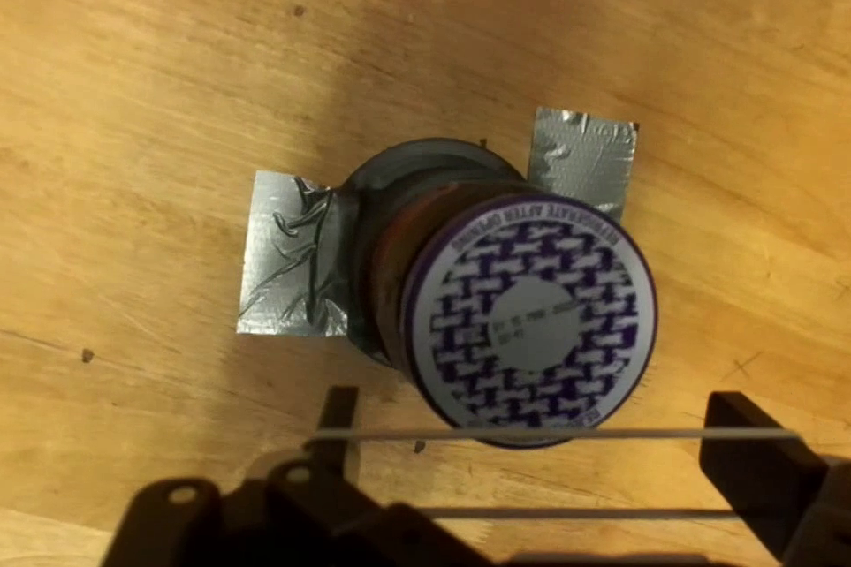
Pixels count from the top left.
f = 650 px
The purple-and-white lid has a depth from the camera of 15.7 centimeters.
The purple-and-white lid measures 6.4 centimeters across.
